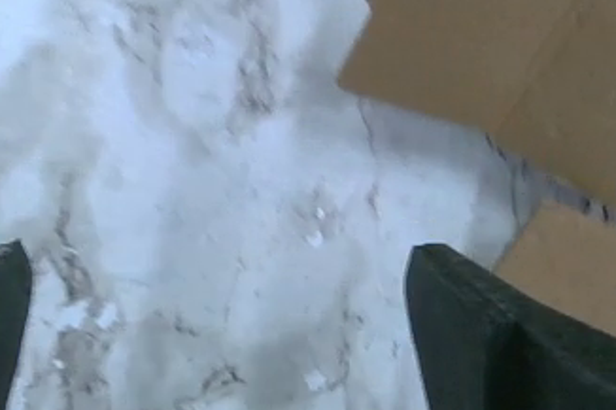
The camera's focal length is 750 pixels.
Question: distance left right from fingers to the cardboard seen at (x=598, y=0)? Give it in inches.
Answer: right: 3.8 inches

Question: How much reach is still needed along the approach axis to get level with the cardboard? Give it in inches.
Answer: 2.8 inches

